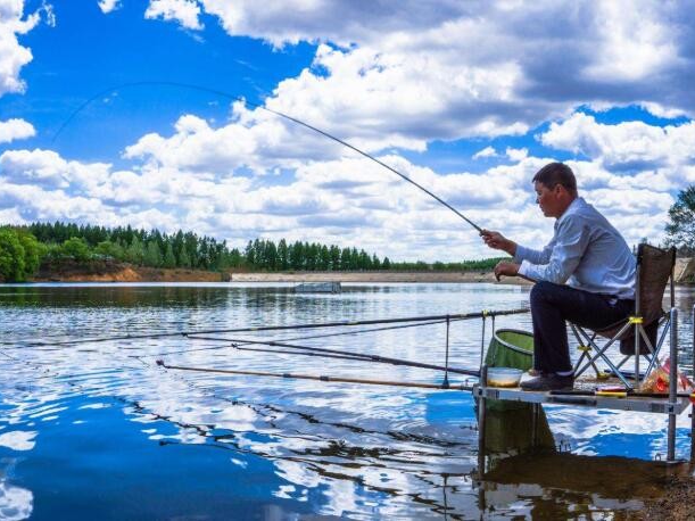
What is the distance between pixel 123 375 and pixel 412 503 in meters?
9.65

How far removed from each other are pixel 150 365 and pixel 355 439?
28.4ft

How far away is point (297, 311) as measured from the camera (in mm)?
44212

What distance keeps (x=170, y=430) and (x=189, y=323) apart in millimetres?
22006

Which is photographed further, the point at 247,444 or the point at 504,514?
the point at 247,444

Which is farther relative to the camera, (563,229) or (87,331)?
(87,331)

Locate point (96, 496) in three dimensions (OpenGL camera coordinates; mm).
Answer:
(-2441, -2292, -6761)

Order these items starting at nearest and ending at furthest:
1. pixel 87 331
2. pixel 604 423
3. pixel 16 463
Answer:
pixel 16 463 < pixel 604 423 < pixel 87 331

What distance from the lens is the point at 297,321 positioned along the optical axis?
34.1 metres

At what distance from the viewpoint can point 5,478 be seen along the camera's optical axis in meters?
7.25

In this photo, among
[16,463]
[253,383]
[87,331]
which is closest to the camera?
[16,463]

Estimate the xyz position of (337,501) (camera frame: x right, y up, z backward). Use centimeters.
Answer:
(-10, -227, -660)

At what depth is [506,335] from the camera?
957 centimetres

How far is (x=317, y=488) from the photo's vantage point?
22.9 feet

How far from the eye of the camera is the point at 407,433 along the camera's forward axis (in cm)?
931

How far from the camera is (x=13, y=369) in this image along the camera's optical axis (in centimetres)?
1542

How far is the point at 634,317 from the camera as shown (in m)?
6.67

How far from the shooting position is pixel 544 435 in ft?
29.8

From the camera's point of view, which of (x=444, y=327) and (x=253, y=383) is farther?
(x=444, y=327)

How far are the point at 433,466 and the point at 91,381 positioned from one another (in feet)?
28.0

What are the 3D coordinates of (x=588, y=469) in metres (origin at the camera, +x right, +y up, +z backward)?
(2.61, -2.26, -7.61)

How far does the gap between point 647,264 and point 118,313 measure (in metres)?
35.4

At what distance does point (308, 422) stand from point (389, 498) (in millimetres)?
3535
